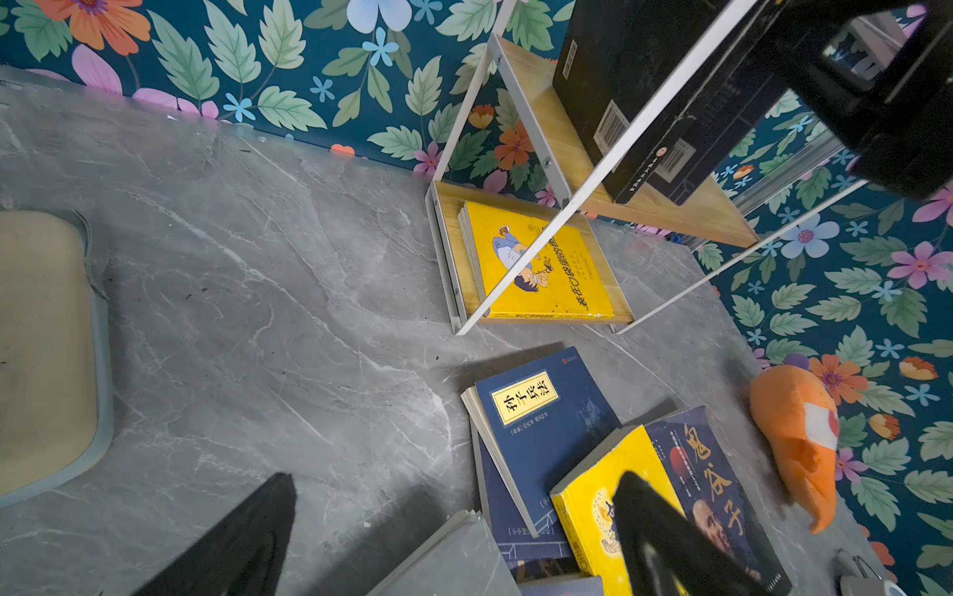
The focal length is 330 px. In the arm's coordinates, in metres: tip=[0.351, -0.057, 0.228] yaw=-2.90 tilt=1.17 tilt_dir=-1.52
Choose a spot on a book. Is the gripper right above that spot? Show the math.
Book: pixel (541, 412)
Going straight down, the gripper lands at: (335, 548)
Error right in the picture ≈ 0.182 m
Error up in the picture ≈ 0.110 m
Picture right, in the arm's axes = (cos(yaw), sin(yaw)) = (cos(-2.90), sin(-2.90)) = (-0.971, -0.239)
Picture up, in the arm's axes = (-sin(yaw), cos(yaw)) = (0.239, -0.971)
Move = error right · picture right + error up · picture up = 0.182 · (-0.971, -0.239) + 0.110 · (0.239, -0.971) = (-0.150, -0.150) m
New position = tip + move = (0.351, -0.057) + (-0.150, -0.150) = (0.201, -0.207) m
Length of the move = √((-0.150)² + (-0.150)²) = 0.212 m
Lined up (within 0.02 m)? 0.212 ≥ 0.02, so no
